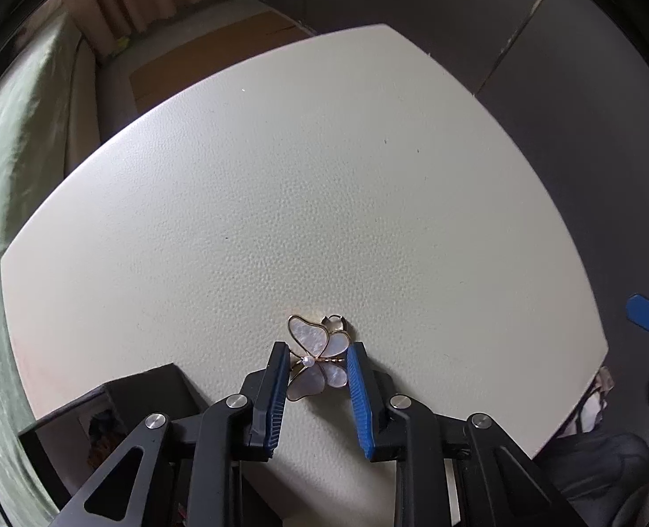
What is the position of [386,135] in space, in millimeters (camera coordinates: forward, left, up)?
(150, -38, 78)

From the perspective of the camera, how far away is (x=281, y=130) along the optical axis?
0.483 feet

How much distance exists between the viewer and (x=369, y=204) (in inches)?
5.53

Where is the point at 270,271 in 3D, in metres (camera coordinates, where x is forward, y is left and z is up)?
(0.131, 0.026, -0.004)

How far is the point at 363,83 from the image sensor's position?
159 mm

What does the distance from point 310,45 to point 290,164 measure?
0.407 feet

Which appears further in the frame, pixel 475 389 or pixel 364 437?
pixel 475 389

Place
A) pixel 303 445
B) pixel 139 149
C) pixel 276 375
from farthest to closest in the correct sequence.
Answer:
pixel 139 149 → pixel 303 445 → pixel 276 375

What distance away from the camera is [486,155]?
152mm

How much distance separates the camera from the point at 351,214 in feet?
0.456

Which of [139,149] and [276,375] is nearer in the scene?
[276,375]

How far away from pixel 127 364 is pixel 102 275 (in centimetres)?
5.6

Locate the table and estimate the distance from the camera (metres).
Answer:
(271, 194), 0.139 metres

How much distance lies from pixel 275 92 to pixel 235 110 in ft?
0.096

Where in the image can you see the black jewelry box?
(107,410)

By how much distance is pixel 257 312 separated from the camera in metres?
0.127

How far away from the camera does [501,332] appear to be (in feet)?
0.427

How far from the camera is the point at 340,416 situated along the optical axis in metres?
0.119

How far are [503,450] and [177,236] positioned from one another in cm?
16.6
